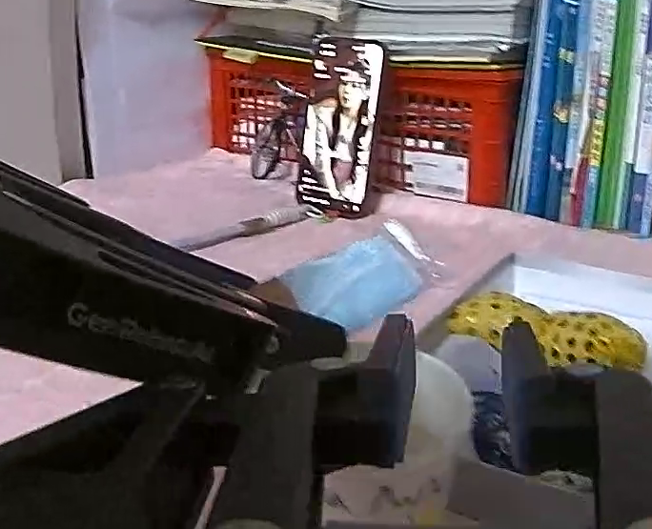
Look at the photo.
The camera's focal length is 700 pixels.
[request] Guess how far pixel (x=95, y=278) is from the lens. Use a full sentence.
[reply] Measured from the camera, pixel (x=95, y=278) is 11.5 centimeters away.
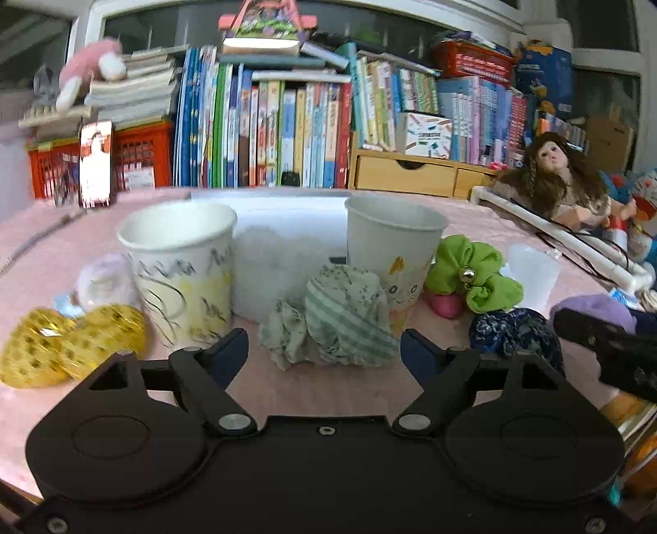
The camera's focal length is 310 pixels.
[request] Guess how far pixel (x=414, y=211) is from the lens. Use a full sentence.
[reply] Measured from the camera, pixel (x=414, y=211) is 23.2 centimeters away.
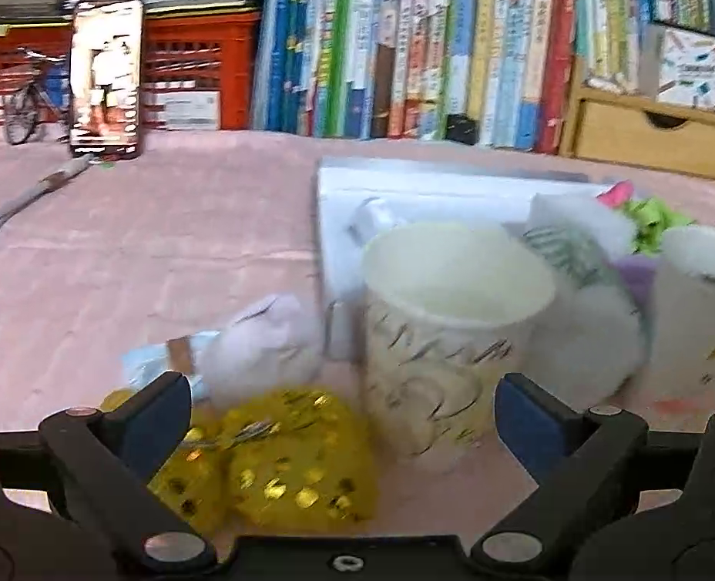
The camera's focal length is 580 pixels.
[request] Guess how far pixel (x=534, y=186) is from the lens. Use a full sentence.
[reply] Measured from the camera, pixel (x=534, y=186) is 48.9 centimeters away.
